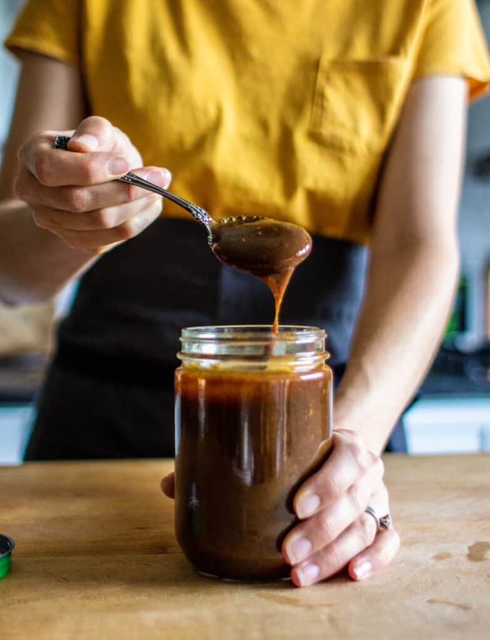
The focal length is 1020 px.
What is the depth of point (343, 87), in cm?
76.5
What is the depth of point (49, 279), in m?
0.733
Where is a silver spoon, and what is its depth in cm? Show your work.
Position in the image: (238, 234)
Edge pixels: (54, 145), (301, 260)
Size in pixels = sqrt((301 - 54)^2 + (260 - 145)^2) = 272 px
Actual size: about 14.9 cm
Distance = focal length * actual size / size in pixels = 1020 * 14.9 / 272 = 55.9 cm
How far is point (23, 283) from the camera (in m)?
0.753
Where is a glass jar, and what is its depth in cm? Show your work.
Position in the image: (246, 443)
Edge pixels: (226, 577), (263, 325)
Size in pixels = sqrt((263 - 226)^2 + (577 - 325)^2) = 255 px
Actual size: about 12.4 cm
Distance = focal length * actual size / size in pixels = 1020 * 12.4 / 255 = 49.6 cm
